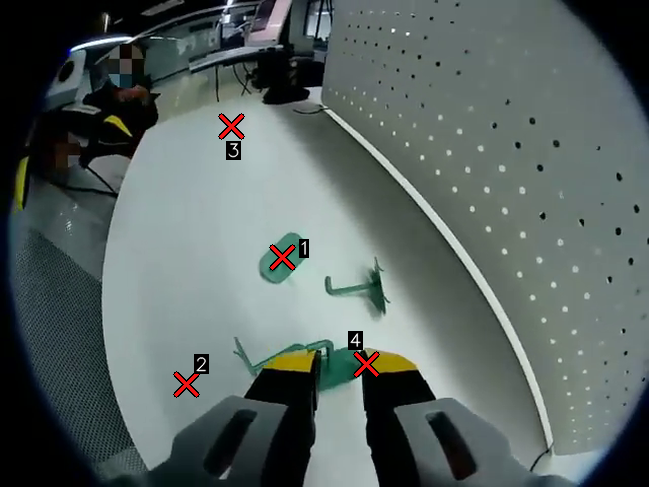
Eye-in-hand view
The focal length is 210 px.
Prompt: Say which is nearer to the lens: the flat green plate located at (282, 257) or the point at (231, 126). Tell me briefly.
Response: The flat green plate located at (282, 257) is the nearer one.

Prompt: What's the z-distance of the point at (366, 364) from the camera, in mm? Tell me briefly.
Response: About 87 millimetres from the camera.

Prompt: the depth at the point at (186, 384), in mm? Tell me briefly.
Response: That's 103 millimetres.

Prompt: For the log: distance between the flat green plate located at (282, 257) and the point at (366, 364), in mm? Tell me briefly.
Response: Straight line: 106 millimetres.

